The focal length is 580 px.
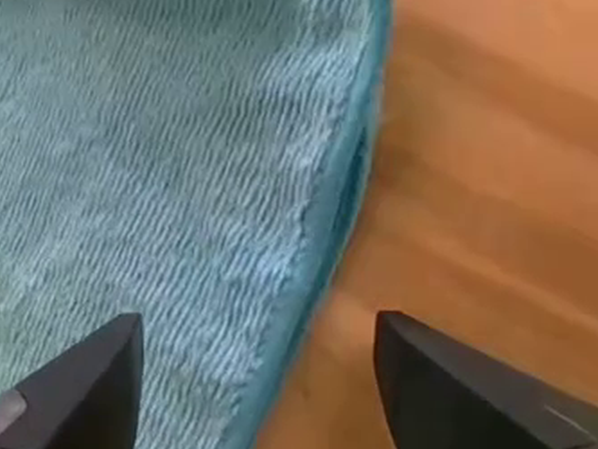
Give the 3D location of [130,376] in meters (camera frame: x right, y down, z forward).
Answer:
(-0.026, 0.024, 0.088)

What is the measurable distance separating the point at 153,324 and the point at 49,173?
5.2cm

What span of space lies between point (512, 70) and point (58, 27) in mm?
114

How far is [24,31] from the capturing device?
0.517 ft

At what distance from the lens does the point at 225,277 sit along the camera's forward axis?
124 millimetres

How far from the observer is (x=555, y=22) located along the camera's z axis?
113 millimetres

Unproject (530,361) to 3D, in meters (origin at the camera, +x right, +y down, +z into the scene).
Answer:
(0.039, 0.024, 0.107)

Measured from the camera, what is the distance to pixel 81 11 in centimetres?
14.9

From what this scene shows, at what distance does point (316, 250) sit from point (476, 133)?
0.04 metres

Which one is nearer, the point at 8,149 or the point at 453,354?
the point at 453,354

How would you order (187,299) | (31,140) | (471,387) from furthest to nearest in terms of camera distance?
1. (31,140)
2. (187,299)
3. (471,387)

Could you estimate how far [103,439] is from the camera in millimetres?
75

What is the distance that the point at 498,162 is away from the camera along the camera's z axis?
113 mm

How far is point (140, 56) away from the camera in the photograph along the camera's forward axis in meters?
0.14

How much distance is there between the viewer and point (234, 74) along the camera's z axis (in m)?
0.13

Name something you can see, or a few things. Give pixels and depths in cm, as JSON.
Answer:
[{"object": "bare wooden table", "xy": [595, 128], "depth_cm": 10.8}]

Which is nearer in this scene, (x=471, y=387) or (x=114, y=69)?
(x=471, y=387)

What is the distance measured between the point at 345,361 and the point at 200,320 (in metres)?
0.03
